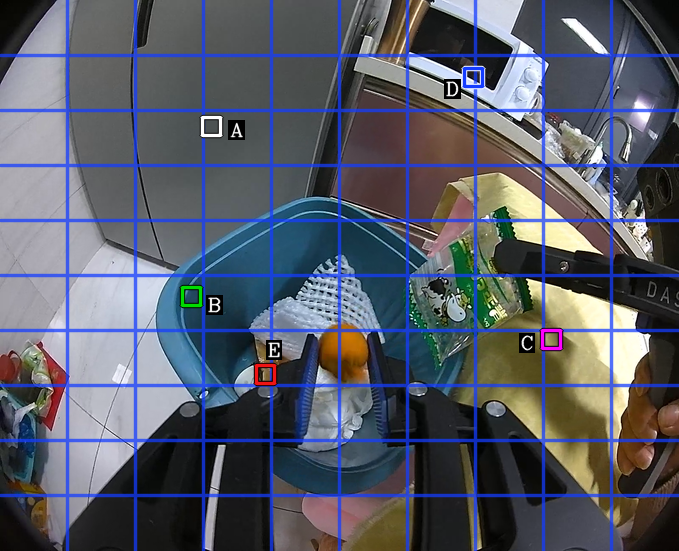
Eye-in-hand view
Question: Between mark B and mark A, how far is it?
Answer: Somewhere around 47.5 cm.

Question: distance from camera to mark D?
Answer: Around 50.2 cm.

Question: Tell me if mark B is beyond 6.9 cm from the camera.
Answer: Yes.

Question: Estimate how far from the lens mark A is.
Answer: 44.5 cm or so.

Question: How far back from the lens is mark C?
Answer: Mark C sits about 12.7 cm away.

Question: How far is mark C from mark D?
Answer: Somewhere around 73.4 cm.

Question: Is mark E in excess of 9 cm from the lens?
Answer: Yes.

